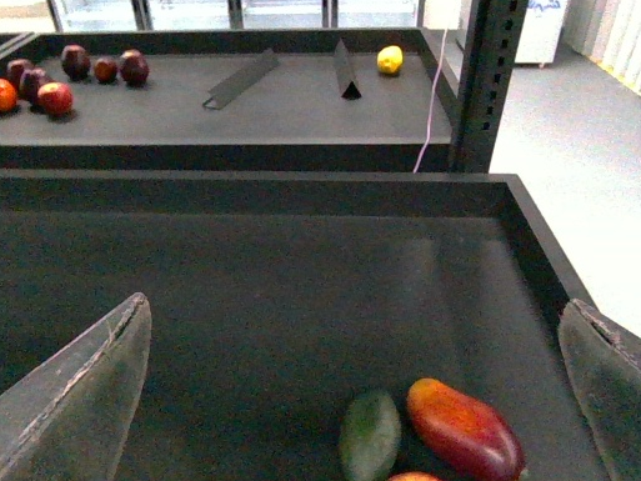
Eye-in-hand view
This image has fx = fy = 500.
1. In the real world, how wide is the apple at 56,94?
approx. 8 cm
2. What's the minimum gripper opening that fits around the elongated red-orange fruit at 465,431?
approx. 6 cm
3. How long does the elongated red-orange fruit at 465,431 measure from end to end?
approx. 12 cm
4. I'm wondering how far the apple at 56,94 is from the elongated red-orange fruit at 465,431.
approx. 113 cm
